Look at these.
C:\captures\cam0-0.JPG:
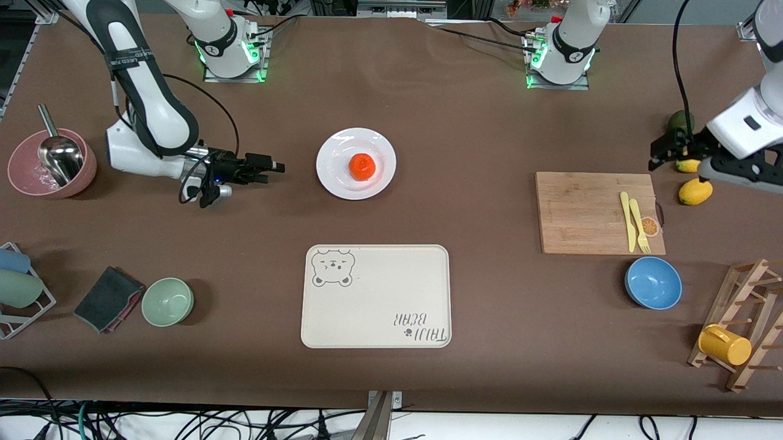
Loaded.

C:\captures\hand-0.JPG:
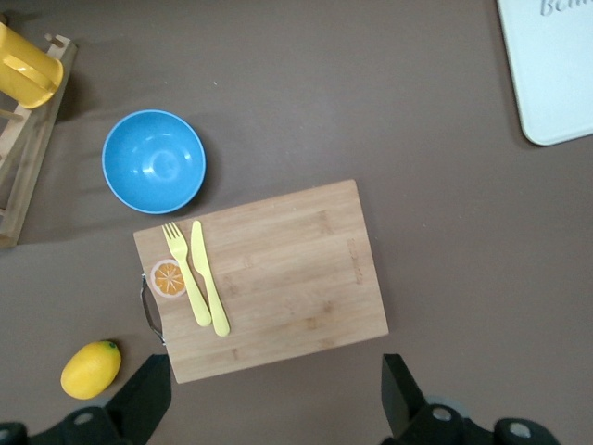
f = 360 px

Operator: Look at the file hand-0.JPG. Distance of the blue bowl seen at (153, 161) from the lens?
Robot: The blue bowl seen at (153, 161) sits about 503 mm away.
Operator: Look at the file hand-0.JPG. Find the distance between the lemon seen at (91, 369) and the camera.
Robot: That's 493 mm.
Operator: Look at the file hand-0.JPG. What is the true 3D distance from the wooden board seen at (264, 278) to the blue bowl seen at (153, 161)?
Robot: Looks like 228 mm.
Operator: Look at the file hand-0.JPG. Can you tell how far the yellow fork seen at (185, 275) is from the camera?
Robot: Maybe 514 mm.
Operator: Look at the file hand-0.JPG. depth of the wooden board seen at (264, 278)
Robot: Estimated at 523 mm.
